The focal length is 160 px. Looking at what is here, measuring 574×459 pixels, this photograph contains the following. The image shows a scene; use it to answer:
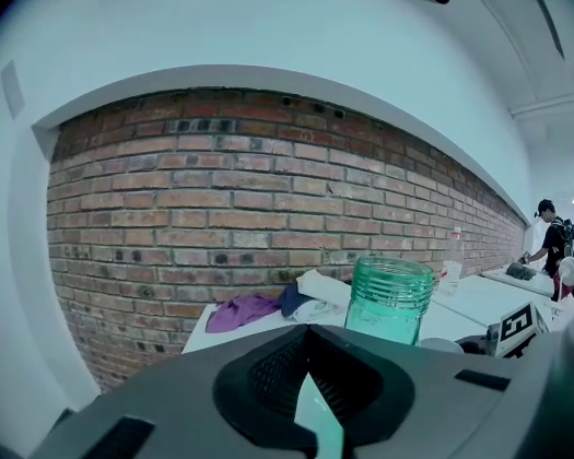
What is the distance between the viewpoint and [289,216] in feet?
1.69

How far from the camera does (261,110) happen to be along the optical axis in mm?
487

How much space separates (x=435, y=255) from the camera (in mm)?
640

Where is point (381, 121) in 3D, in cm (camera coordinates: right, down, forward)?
(36.6, -45.0, 55.3)

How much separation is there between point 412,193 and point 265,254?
25.89 inches

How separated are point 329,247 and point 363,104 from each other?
49.5cm

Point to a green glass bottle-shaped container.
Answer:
[389, 294]

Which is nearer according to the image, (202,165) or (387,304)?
(387,304)

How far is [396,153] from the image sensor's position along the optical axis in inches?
22.57

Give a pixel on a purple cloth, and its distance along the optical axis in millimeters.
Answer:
(243,310), 406 millimeters

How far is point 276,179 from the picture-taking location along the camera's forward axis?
503mm

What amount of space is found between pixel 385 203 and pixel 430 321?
44.5 centimetres

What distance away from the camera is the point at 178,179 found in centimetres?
45.8

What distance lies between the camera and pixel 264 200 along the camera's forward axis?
50.0 centimetres

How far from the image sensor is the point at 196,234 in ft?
1.55

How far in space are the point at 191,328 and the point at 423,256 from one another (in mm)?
1010

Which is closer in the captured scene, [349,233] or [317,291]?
[317,291]

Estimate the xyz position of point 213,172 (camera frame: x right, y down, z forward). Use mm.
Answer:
(-219, -172, 474)
